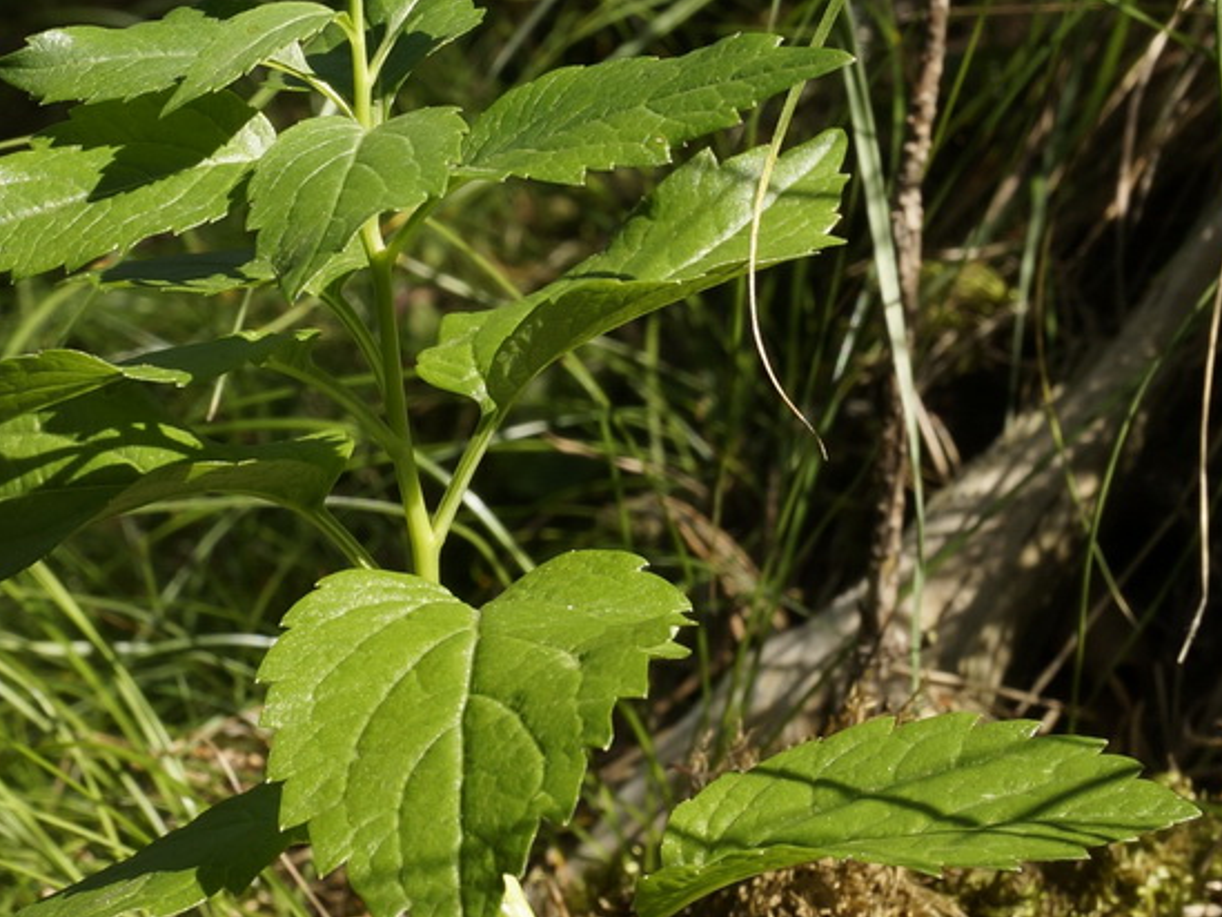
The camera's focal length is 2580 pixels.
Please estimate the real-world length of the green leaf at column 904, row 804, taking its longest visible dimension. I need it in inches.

2.7 inches

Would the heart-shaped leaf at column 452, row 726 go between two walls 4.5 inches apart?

yes

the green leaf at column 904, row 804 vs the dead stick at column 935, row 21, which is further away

the dead stick

